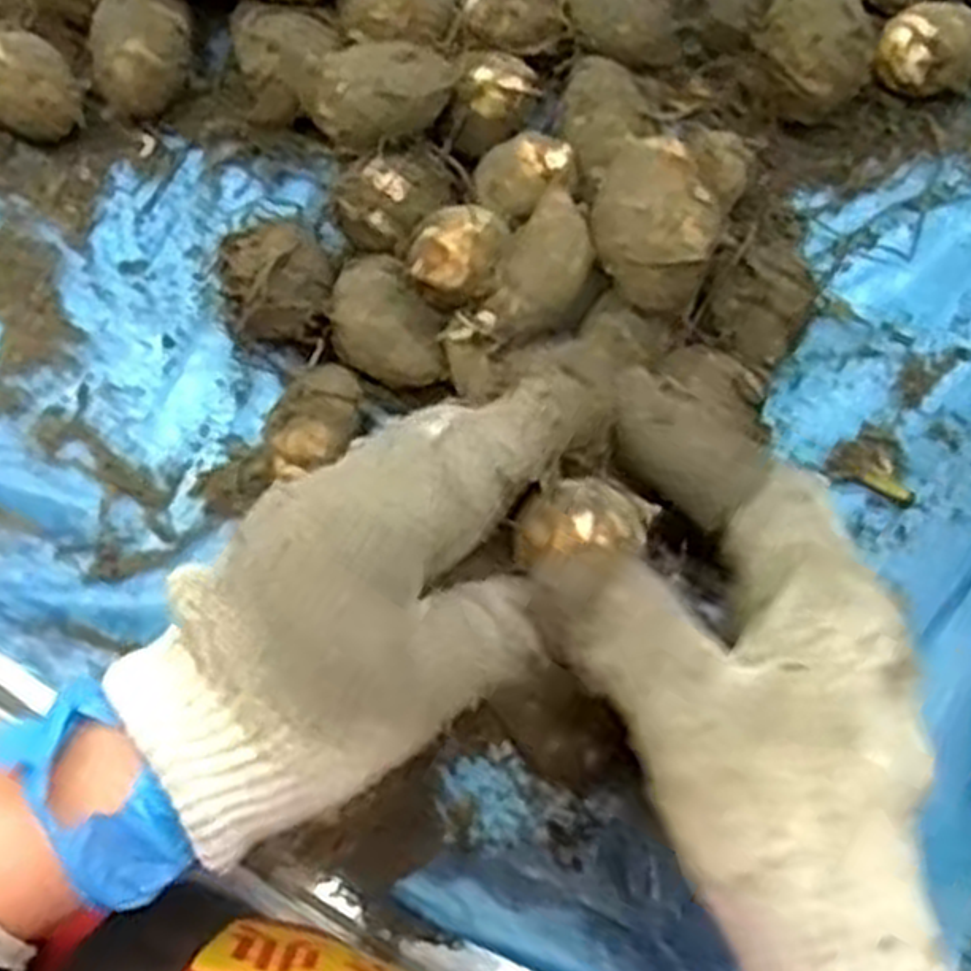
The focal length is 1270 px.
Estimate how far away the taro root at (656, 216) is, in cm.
44.3
